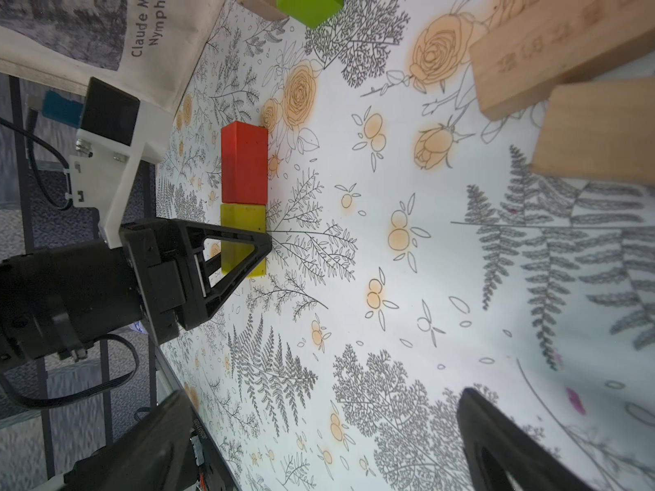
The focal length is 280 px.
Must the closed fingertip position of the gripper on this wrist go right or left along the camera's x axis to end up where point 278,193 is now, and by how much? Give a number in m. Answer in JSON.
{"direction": "left", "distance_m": 0.038}

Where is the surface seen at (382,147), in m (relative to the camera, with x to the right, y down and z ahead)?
(0.030, -0.049, 0.151)

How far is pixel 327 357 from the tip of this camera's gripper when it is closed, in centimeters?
9.9

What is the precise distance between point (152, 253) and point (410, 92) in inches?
6.33

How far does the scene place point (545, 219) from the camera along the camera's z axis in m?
0.102

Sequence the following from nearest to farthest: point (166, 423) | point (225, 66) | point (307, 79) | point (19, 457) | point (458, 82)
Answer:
point (166, 423)
point (458, 82)
point (307, 79)
point (225, 66)
point (19, 457)

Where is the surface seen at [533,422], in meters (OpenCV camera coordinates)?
(0.079, 0.064, 0.108)

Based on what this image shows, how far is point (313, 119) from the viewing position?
0.624ft

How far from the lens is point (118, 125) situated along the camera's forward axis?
162 mm

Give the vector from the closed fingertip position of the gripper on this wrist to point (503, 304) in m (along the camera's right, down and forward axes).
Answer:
(0.073, -0.029, 0.018)

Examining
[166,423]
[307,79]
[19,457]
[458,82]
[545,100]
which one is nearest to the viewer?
[166,423]

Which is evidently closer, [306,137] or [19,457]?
[306,137]

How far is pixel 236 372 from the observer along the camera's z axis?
30.4cm

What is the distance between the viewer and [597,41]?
0.081 meters

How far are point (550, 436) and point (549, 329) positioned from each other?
3.8 cm

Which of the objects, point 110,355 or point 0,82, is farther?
point 110,355

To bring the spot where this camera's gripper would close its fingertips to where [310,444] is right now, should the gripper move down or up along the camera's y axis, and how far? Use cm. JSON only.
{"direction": "down", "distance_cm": 9.2}

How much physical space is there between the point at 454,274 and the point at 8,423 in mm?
775

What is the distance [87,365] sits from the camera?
1.783 ft

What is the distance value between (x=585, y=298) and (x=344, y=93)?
0.148 m

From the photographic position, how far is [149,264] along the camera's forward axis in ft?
0.504

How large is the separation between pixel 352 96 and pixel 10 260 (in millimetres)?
205

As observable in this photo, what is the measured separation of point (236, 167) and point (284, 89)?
0.220 ft

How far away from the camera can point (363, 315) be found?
0.166m

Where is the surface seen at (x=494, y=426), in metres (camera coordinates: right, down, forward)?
(0.047, 0.048, 0.079)

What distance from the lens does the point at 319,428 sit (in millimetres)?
201
